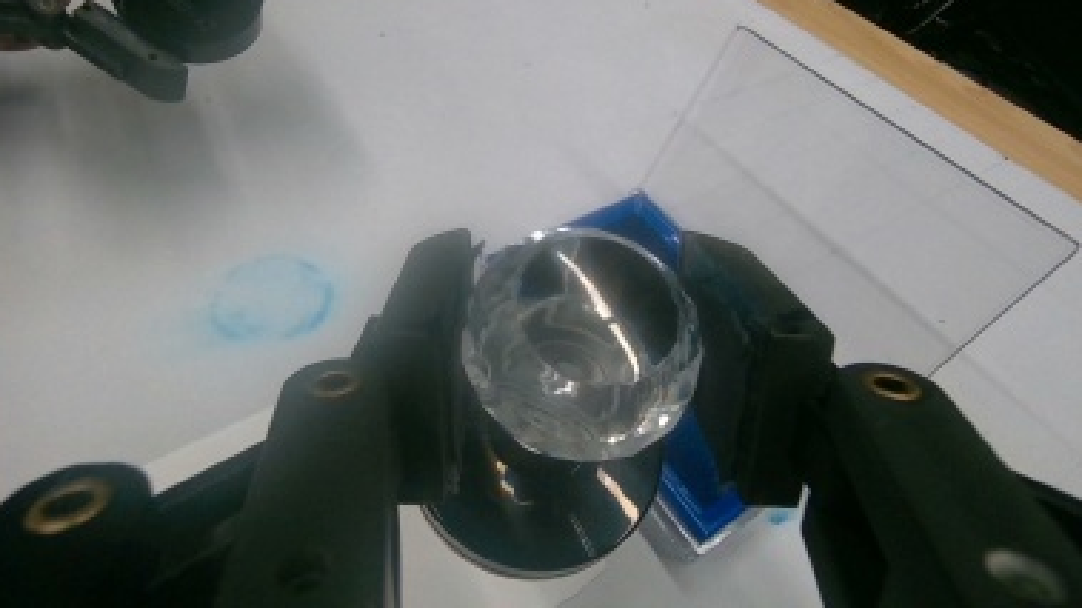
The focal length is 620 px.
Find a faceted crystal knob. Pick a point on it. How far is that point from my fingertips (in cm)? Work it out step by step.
Where the fingertips would meet: pixel (573, 301), depth ≈ 11.2 cm
Faceted crystal knob: pixel (580, 343), depth ≈ 8.9 cm
Forward = object depth - fingertip depth = 8.9 - 11.2 = -2.3 cm
Right of the fingertips ≈ -0.1 cm
Down from the fingertips ≈ 0.5 cm
Straight-line distance = √(forward² + right² + down²) = √((-2.3)² + (-0.1)² + 0.5²) = 2.4 cm
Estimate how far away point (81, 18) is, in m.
0.22
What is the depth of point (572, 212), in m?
0.30
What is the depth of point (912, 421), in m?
0.06
